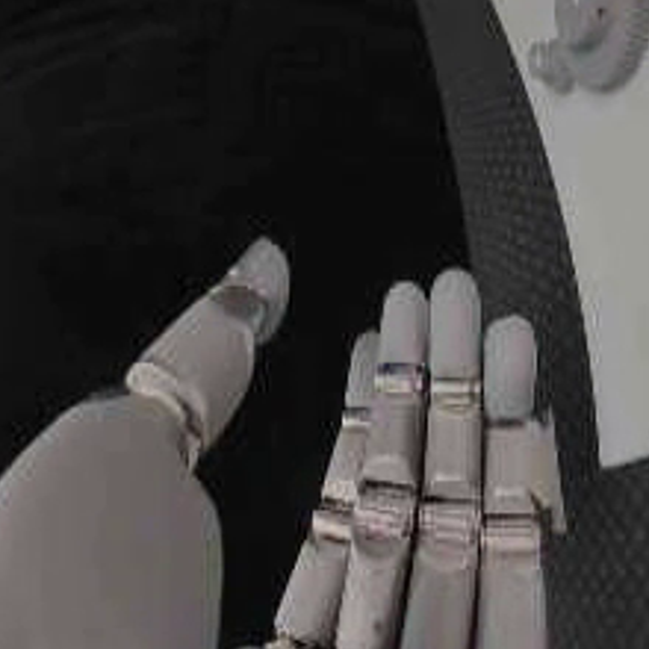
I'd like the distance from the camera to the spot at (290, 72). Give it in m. Approximately 0.934 metres
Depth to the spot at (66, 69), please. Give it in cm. Approximately 97.0 centimetres
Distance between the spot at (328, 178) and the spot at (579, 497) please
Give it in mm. Approximately 728 millimetres
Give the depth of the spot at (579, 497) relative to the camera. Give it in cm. Approximately 17.3 centimetres
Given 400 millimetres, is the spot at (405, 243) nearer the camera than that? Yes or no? No
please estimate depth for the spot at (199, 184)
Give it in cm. Approximately 81.3 centimetres
